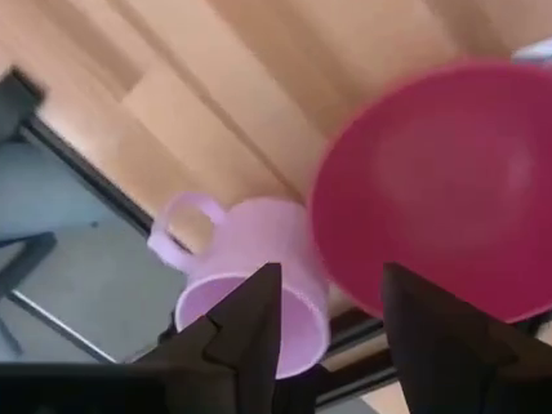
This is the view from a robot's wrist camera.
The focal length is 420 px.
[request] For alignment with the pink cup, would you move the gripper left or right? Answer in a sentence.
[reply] I'm going with left.
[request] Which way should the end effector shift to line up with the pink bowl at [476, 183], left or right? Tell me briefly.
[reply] Going by the photo, right.
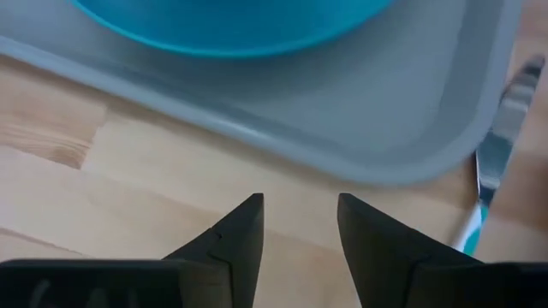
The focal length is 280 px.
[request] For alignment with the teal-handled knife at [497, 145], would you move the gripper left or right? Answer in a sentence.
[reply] I'm going with right.
